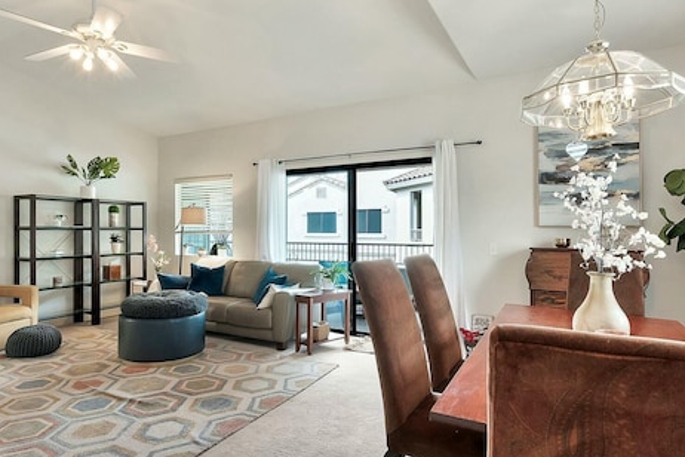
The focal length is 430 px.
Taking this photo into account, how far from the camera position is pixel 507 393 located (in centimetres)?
77

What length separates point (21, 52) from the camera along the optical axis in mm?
4547

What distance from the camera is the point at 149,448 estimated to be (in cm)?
234

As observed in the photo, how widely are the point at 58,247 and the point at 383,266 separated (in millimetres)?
5399

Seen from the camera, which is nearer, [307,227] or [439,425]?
[439,425]

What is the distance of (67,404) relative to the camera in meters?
2.88

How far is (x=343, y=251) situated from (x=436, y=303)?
3269 millimetres

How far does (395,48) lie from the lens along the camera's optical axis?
4094mm

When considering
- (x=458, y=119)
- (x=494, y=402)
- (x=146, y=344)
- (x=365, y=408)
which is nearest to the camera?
(x=494, y=402)

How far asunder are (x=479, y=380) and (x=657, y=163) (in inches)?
133

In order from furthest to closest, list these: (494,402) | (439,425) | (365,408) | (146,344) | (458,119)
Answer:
(458,119), (146,344), (365,408), (439,425), (494,402)

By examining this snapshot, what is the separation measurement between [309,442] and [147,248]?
182 inches

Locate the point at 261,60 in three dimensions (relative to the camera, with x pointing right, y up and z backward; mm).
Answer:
(-847, 1748, -4466)

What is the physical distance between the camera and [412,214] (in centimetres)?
515

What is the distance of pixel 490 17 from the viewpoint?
3.38m

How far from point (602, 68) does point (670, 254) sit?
8.70 ft

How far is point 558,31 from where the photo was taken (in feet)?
11.6

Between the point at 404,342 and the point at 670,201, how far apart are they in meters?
3.30

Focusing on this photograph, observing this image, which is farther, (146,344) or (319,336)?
(319,336)

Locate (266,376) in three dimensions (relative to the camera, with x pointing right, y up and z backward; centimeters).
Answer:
(-65, -125, -359)

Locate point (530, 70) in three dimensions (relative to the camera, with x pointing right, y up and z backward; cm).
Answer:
(178, 150, -424)

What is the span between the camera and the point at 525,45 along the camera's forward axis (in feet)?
12.4
